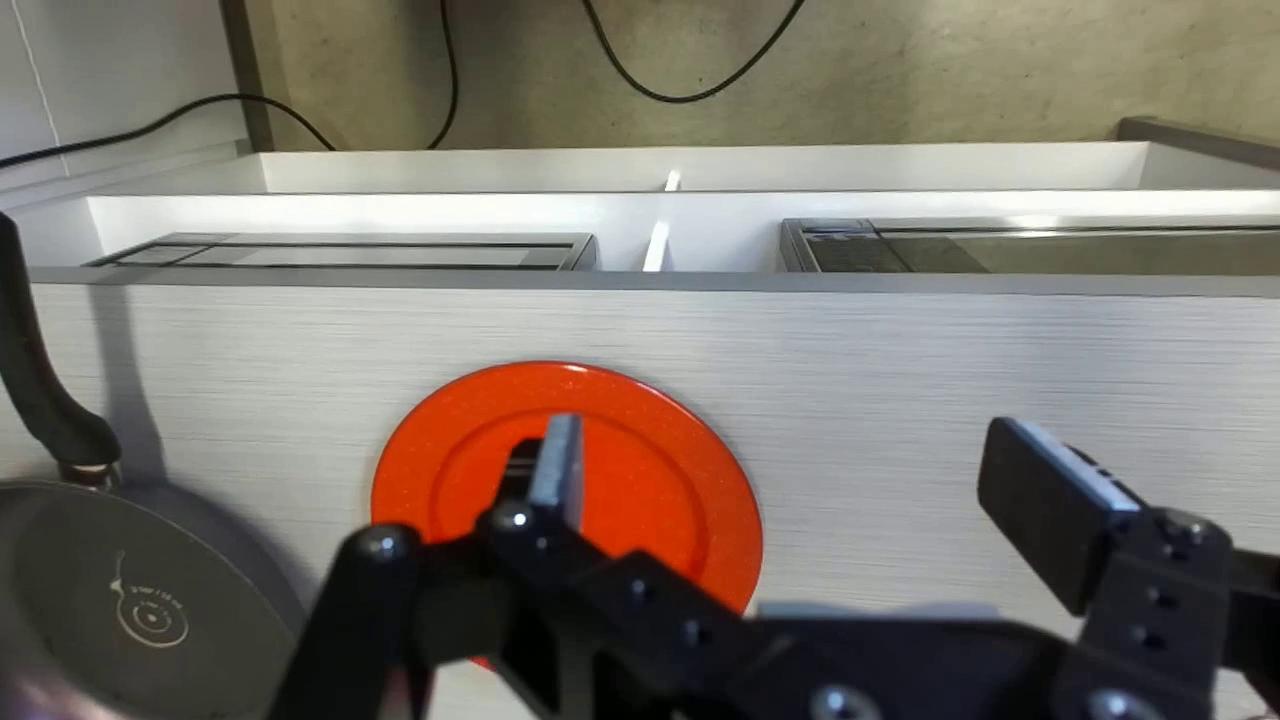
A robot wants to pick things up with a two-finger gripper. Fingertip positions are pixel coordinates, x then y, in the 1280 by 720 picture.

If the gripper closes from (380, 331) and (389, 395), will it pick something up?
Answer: No

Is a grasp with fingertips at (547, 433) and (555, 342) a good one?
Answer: Yes

